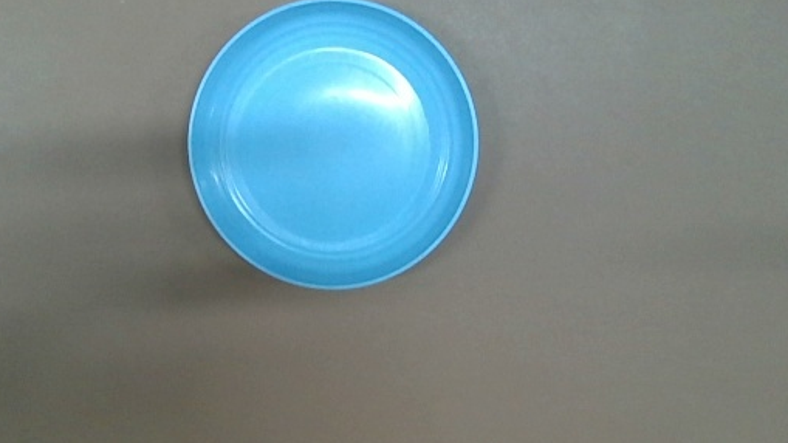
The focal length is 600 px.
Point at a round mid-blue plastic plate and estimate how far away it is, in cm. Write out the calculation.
Pixel: (335, 126)
Edges: (189, 143), (477, 143)
Size in pixels = 477 - 189 = 288 px
Actual size ≈ 19.6 cm
Depth = focal length * actual size / size in pixels = 600 * 19.6 / 288 = 40.8 cm
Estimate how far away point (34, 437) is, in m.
0.50
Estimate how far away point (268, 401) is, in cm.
48.3
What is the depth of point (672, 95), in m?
0.41
